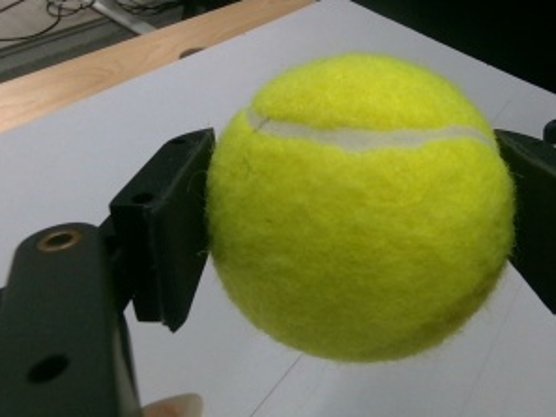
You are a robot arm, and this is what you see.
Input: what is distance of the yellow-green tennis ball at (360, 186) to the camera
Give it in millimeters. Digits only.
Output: 60
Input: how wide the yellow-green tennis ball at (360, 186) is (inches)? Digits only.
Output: 2.2
